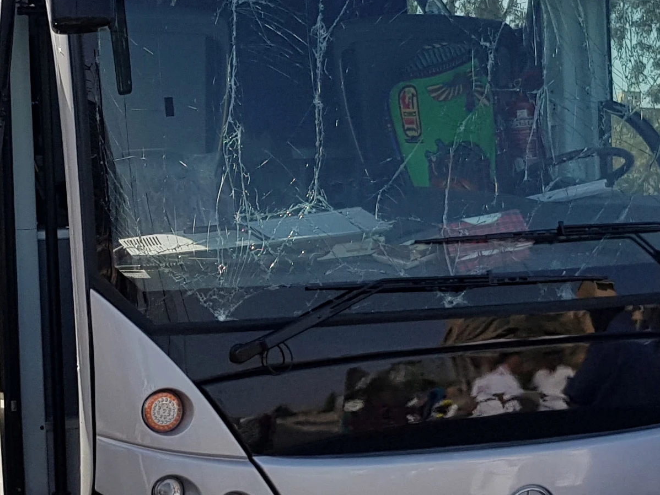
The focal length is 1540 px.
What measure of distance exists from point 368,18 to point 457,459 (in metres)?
1.36

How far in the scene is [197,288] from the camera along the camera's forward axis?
4.38 metres

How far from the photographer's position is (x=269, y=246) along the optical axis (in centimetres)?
444

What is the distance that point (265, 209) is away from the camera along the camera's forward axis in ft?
14.7

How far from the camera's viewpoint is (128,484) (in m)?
4.32

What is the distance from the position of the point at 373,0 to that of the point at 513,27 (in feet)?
1.55

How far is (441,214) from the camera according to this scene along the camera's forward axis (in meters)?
4.62

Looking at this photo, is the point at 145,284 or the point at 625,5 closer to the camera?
the point at 145,284

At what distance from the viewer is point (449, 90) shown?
4.77 metres

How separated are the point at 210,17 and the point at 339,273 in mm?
859

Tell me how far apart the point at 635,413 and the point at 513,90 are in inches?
41.6

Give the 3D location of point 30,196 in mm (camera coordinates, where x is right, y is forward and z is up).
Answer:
(-949, 4837, 161)

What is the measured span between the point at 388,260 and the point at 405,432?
0.50 meters

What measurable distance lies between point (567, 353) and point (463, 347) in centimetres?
35

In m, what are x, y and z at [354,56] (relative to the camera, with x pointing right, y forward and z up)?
(0.07, 4.70, 0.58)

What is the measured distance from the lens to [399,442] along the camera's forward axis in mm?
4492

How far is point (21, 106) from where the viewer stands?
4.79 metres

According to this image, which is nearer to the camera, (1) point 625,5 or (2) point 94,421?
(2) point 94,421

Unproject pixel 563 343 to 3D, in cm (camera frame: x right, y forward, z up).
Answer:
(69, 468, -28)

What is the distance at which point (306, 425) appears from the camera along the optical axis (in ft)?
14.4
